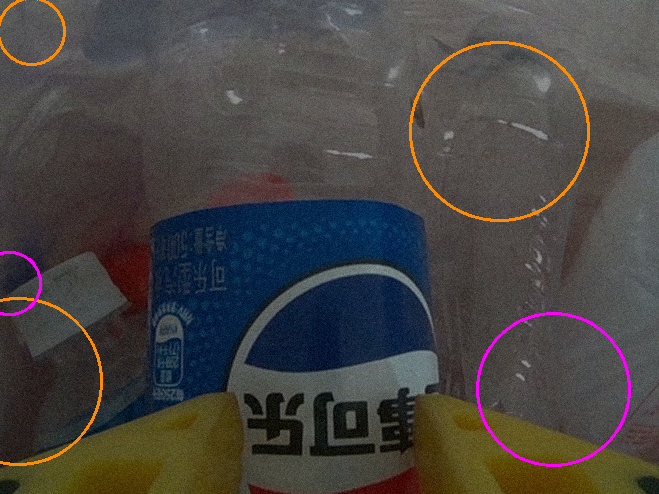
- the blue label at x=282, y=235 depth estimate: 70 millimeters
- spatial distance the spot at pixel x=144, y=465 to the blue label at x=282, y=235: 34 millimeters
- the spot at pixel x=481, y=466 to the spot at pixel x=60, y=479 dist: 51 millimeters
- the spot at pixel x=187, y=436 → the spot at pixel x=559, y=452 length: 49 millimeters
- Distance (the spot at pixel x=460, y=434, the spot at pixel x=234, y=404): 36 millimeters
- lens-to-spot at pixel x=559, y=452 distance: 71 millimeters
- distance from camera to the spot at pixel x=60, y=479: 65 millimeters
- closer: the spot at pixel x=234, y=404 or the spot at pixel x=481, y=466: The spot at pixel x=481, y=466
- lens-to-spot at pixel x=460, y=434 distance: 75 millimeters
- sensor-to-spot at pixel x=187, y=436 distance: 76 millimeters
